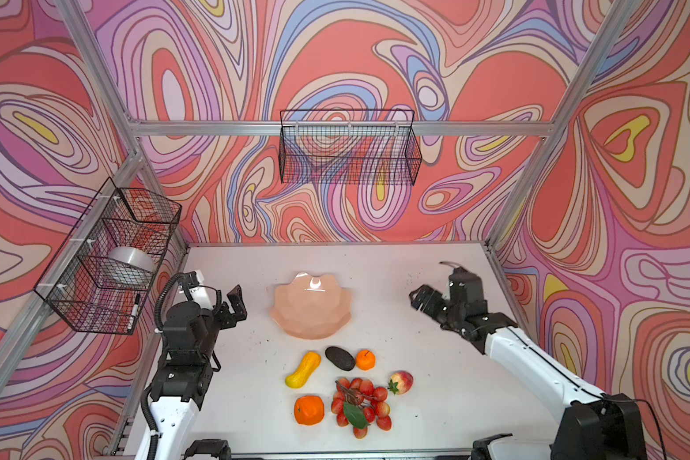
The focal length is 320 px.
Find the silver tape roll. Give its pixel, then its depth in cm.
(134, 254), 76.2 cm
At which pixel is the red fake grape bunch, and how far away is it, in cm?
(358, 402), 82.2 cm
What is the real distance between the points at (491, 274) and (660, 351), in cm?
54.1
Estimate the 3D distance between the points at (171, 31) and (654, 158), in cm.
109.1
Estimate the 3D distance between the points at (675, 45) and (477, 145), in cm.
42.5
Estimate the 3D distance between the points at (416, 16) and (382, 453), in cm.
104.3
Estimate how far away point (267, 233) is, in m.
1.241
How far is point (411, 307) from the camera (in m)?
0.810
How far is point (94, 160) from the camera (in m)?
0.800
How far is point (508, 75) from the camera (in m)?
0.839
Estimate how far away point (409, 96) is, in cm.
89.4
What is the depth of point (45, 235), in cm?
65.7
